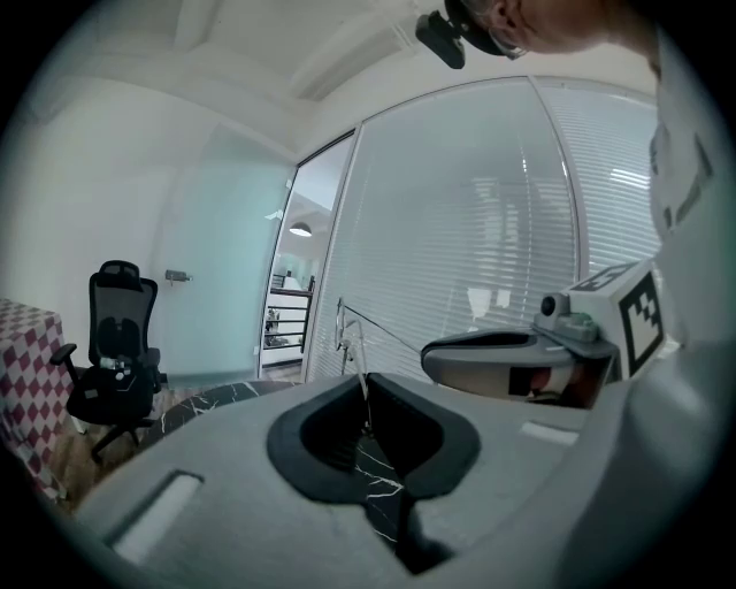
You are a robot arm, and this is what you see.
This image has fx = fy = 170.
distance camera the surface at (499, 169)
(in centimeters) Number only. 47.6
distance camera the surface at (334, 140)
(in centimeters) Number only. 119.7
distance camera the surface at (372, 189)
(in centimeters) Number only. 85.2
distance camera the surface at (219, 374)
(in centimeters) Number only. 133.0
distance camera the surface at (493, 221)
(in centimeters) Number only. 49.6
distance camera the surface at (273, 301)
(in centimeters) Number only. 206.0
